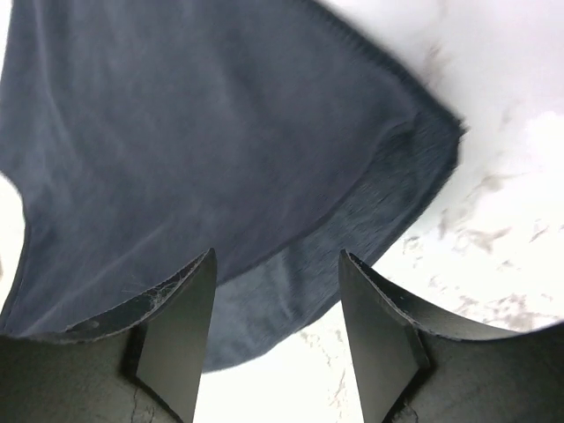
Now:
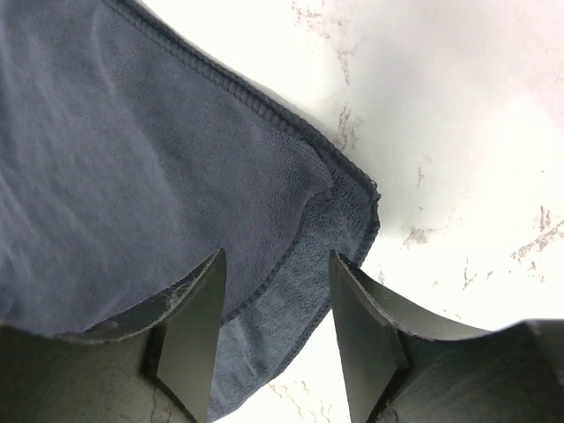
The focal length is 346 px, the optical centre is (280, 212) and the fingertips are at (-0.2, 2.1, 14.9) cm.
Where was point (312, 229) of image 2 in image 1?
[379, 168]
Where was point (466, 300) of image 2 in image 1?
[533, 253]
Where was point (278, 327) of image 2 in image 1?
[322, 271]
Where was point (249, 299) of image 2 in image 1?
[297, 238]
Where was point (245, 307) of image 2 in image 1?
[292, 246]
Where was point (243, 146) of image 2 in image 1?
[321, 76]
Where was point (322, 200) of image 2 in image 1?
[400, 134]
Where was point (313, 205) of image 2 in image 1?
[388, 139]
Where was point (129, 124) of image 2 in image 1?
[199, 50]
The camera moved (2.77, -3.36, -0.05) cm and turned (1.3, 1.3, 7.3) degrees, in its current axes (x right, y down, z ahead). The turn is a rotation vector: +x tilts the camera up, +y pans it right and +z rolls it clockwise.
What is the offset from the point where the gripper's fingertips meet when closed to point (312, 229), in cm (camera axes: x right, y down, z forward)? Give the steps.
In image 1: (379, 168)
Lens distortion: small
Without the rotation = (379, 168) rotated by (-1.3, -1.3, -7.3) degrees = (364, 165)
Shift in y = 165 - 229 = -64 px
Pixels from centre = 165 - 212 = -47 px
Depth = (focal length × move down - pixels from centre × move ahead) / shift = (346 × (-3.36) - (-47) × (-0.05)) / (-64) = (-1162.56 - 2.35) / (-64) = -1164.91 / (-64) = 18.2 cm
Right of the camera = (x - centre x) × depth / focal length = (312 - 280) × 18.2 / 346 = 1.7 cm
Down from the camera = (y - centre y) × depth / focal length = (229 - 212) × 18.2 / 346 = 0.9 cm
From the fingertips = (right, down, depth) - fingertips = (1.7, 0.9, 18.2) - (-0.2, 2.1, 14.9) = (1.9, -1.2, 3.3) cm
Would the fingertips close on that exact spot? no
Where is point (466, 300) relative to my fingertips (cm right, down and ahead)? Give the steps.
In image 1: (533, 253)
Lens distortion: small
Without the rotation = (533, 253) rotated by (-1.3, -1.3, -7.3) degrees = (525, 229)
Shift in y = 229 - 300 = -71 px
Pixels from centre = 229 - 212 = 17 px
Depth = (focal length × move down - pixels from centre × move ahead) / shift = (346 × (-3.36) - 17 × (-0.05)) / (-71) = (-1162.56 - (-0.85)) / (-71) = -1161.71 / (-71) = 16.4 cm
Right of the camera = (x - centre x) × depth / focal length = (466 - 280) × 16.4 / 346 = 8.8 cm
Down from the camera = (y - centre y) × depth / focal length = (300 - 212) × 16.4 / 346 = 4.2 cm
From the fingertips = (right, down, depth) - fingertips = (8.8, 4.2, 16.4) - (-0.2, 2.1, 14.9) = (9.0, 2.1, 1.5) cm
Would the fingertips close on that exact spot? no
